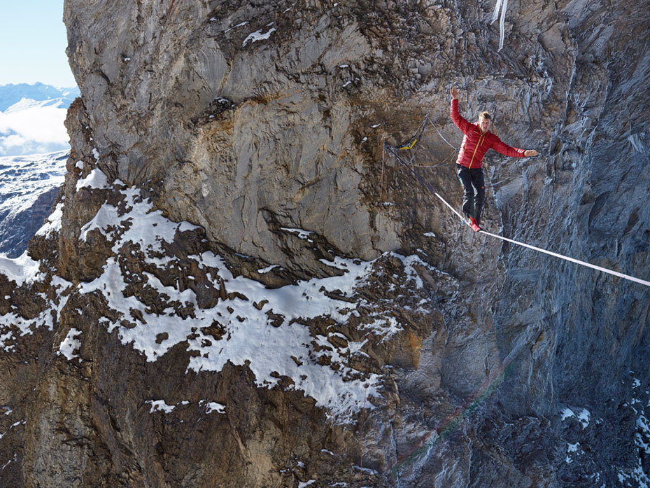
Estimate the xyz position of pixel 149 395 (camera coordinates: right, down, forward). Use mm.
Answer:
(-4801, 4129, 13105)

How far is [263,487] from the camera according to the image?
1204 cm

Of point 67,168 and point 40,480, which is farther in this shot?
point 67,168

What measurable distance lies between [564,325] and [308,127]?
12.7 m

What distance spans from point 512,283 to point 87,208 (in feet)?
44.4

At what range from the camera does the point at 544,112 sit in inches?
538

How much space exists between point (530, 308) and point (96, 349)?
13073mm

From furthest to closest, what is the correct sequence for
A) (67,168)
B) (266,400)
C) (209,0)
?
1. (67,168)
2. (209,0)
3. (266,400)

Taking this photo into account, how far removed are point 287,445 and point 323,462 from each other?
102cm

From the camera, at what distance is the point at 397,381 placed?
11.8 m

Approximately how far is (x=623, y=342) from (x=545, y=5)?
15154mm

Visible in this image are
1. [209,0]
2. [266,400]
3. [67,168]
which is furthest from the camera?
[67,168]

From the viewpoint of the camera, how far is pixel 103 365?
13.5 meters

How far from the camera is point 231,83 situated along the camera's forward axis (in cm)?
1403

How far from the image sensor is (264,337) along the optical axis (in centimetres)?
1280

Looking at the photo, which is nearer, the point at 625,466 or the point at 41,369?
the point at 41,369

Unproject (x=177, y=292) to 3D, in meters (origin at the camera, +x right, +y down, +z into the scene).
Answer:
(-4.27, 1.40, 13.93)

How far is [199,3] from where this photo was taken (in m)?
14.5

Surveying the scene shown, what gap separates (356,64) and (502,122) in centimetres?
407

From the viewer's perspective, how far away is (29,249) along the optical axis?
53.8 ft

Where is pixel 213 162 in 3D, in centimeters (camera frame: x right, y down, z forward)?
(-322, -234, 1404)

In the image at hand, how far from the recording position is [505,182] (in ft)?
43.9

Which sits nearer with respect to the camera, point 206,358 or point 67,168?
point 206,358
